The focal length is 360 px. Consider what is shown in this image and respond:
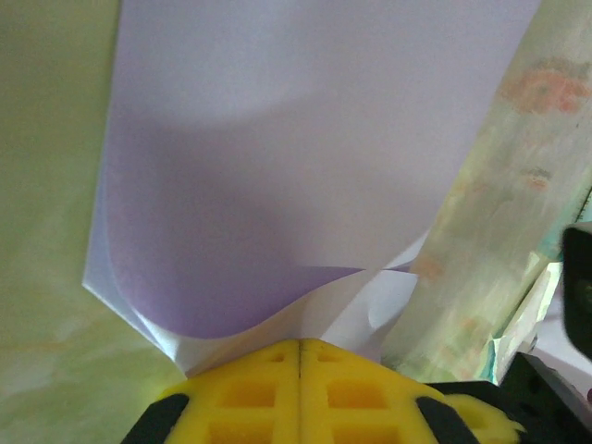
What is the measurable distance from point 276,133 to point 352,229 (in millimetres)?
38

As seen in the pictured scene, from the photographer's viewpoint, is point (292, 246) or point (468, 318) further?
point (468, 318)

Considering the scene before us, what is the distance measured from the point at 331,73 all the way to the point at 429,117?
0.138 ft

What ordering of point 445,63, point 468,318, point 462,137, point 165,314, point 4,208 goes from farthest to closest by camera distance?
1. point 468,318
2. point 462,137
3. point 445,63
4. point 165,314
5. point 4,208

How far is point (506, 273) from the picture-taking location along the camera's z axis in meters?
0.24

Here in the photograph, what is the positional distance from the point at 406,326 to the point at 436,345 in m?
0.05

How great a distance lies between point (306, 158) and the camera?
0.07 metres

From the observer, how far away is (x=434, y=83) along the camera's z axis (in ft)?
0.30

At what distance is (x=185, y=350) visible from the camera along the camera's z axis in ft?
0.22

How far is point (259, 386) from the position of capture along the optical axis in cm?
7.1

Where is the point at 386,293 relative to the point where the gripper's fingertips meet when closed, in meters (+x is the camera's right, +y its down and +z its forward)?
(0.028, -0.007, 0.022)

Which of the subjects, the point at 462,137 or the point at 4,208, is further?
the point at 462,137

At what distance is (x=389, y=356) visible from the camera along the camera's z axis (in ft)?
0.47

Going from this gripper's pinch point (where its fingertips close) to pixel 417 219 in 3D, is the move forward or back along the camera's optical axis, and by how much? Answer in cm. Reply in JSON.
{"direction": "forward", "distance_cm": 2.1}

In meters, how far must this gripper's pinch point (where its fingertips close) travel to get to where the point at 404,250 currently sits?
0.04

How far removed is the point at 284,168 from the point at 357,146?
0.02 metres

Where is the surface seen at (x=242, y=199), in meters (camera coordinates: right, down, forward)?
(-0.009, -0.004, 0.064)

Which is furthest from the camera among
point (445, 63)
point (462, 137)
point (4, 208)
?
point (462, 137)

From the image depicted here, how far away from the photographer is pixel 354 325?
0.11 meters

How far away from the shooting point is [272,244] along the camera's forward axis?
0.07m

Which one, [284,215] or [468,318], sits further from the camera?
[468,318]

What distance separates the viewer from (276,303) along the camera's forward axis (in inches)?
3.20

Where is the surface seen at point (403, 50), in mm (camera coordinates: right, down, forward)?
(24, -38, 80)

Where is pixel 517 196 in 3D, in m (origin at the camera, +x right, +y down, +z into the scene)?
(0.116, -0.013, 0.189)

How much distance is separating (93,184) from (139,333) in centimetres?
2.7

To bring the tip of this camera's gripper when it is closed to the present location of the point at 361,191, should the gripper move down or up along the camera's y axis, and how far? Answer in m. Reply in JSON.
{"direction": "up", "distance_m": 0.037}

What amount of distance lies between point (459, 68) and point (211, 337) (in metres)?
0.09
